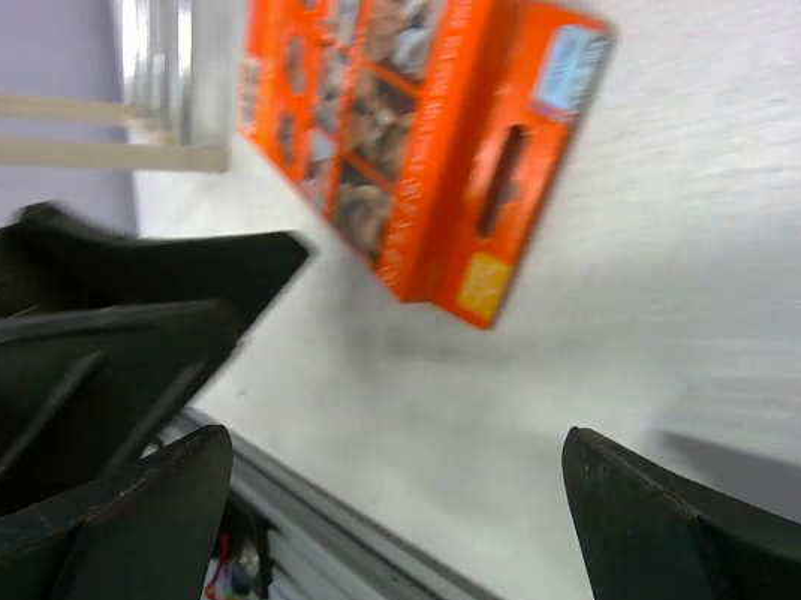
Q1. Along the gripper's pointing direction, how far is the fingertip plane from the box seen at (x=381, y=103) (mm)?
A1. Close to 109 mm.

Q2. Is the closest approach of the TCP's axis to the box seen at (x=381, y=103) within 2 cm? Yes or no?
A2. No

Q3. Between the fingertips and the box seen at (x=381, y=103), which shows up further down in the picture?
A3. In the picture, the fingertips appear further down.

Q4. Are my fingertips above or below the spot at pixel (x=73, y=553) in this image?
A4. In the image, the fingertips are above the spot at pixel (x=73, y=553).

